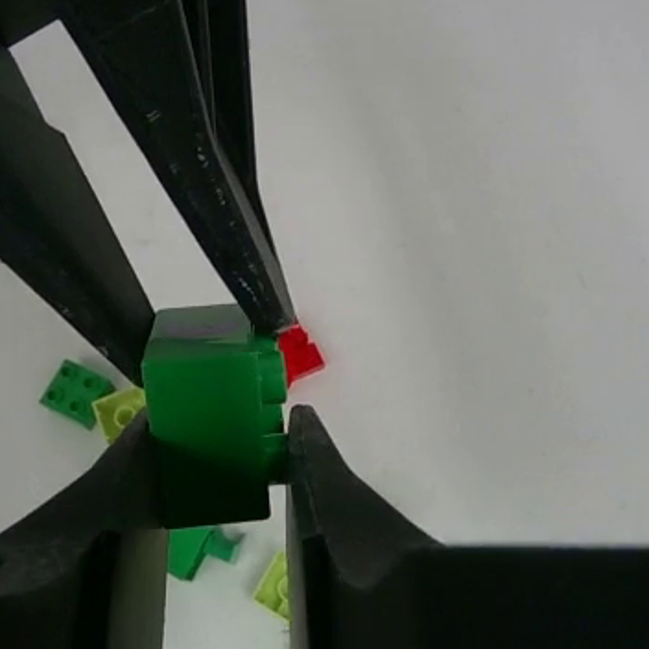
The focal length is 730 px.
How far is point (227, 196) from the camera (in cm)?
11.8
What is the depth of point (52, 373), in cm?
46.1
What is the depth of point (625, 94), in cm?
50.9
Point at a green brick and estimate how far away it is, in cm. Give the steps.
Pixel: (76, 386)
Opposite edges: (65, 415), (90, 370)
Apparent size = sqrt((90 - 65)^2 + (415 - 370)^2) = 51 px
Actual size: about 3.0 cm
Distance = focal length * actual size / apparent size = 730 * 3.0 / 51 = 42.9 cm
